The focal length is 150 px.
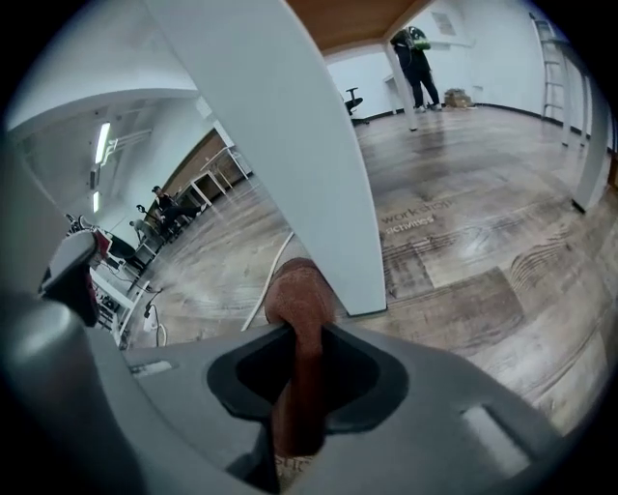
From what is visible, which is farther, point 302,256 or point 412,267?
point 302,256

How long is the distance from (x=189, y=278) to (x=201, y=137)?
3.708 m

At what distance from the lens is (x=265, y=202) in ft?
2.532

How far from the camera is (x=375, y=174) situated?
463 millimetres

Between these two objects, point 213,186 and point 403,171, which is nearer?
point 403,171

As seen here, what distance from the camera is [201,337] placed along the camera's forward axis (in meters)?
0.279

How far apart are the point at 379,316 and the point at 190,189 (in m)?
4.726

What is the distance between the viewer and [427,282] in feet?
0.566

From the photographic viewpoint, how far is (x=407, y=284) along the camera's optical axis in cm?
18.6

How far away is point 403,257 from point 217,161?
3.724 meters

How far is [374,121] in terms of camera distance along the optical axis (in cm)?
192.2

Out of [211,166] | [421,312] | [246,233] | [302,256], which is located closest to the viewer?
[421,312]

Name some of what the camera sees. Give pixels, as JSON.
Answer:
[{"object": "slanting white table leg", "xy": [291, 146]}]

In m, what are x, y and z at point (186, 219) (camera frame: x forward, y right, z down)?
(3.187, -3.323, -0.766)

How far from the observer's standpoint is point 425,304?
15.6 cm

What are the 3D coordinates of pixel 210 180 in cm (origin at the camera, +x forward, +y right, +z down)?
(315.1, -258.4, -177.4)

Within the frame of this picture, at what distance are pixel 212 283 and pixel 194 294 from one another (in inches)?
4.51

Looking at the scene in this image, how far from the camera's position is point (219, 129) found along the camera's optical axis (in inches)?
87.21
